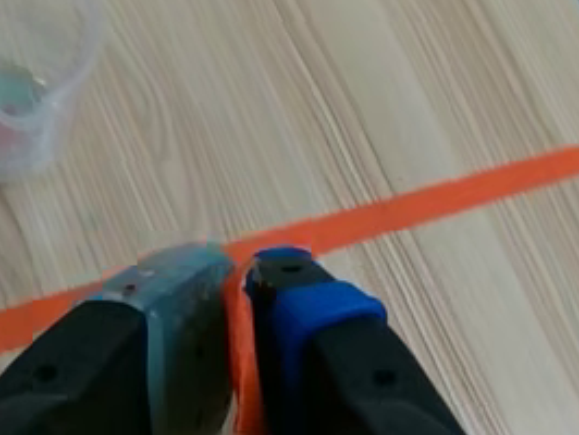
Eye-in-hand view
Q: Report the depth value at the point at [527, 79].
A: approx. 54.2 centimetres
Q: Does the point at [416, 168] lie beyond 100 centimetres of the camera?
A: no
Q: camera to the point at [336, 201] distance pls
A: approx. 46.8 centimetres
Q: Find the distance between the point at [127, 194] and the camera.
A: approx. 43.8 centimetres
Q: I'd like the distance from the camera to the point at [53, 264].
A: approx. 41.2 centimetres
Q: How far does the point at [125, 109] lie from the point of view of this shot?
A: approx. 45.9 centimetres
